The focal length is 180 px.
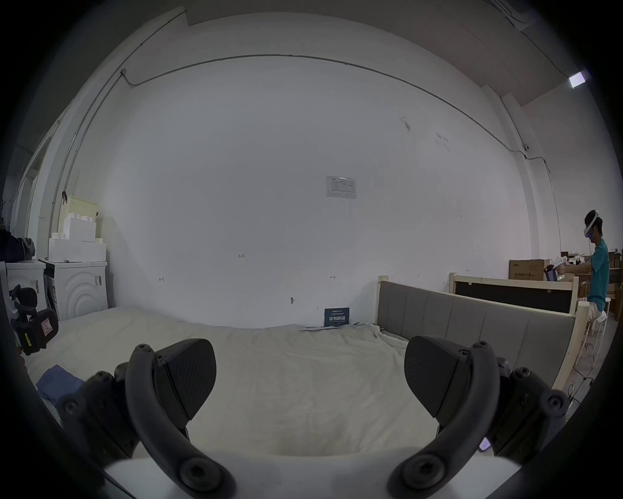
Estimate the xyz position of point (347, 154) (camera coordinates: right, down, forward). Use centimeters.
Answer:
(27.7, -74.3, 129.3)

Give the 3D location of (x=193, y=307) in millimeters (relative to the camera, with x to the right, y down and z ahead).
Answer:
(-824, 400, 1076)

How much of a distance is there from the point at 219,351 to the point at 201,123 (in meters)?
1.691

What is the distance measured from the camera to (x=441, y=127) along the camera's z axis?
149.2 centimetres

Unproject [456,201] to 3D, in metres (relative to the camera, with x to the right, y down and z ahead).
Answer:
(1.453, -0.485, 1.451)

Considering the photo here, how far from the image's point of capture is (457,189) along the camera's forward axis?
1.464 metres

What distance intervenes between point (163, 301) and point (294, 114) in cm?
178.3

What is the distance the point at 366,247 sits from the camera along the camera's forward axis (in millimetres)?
1280

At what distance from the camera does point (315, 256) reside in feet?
4.017

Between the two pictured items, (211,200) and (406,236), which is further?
(406,236)

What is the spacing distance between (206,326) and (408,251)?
1.548 meters

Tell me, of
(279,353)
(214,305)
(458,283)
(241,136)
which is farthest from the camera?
(458,283)

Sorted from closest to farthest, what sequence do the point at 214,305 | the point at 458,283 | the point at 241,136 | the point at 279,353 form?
the point at 279,353, the point at 214,305, the point at 241,136, the point at 458,283

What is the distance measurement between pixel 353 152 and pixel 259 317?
1.400 m

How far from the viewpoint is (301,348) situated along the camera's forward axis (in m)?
0.818

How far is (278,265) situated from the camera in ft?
3.890

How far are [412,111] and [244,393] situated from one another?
2574 mm

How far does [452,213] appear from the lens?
143.4cm

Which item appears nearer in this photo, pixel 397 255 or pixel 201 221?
pixel 201 221

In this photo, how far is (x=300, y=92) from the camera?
1.272 metres

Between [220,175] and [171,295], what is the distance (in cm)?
93.4

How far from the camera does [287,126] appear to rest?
4.061ft

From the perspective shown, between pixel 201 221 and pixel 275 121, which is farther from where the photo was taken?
pixel 275 121
